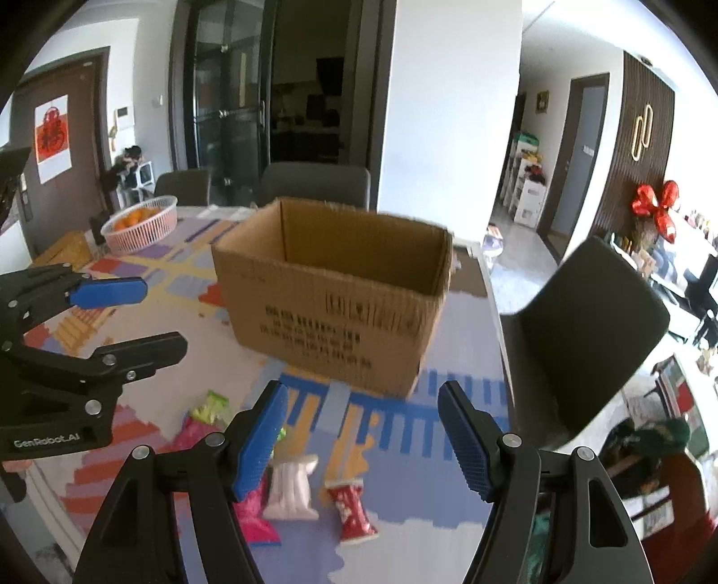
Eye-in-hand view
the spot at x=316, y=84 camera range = 262 cm.
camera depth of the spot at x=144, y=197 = 151 cm.
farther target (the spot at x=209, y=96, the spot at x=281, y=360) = The spot at x=209, y=96.
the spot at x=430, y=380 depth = 32 cm.
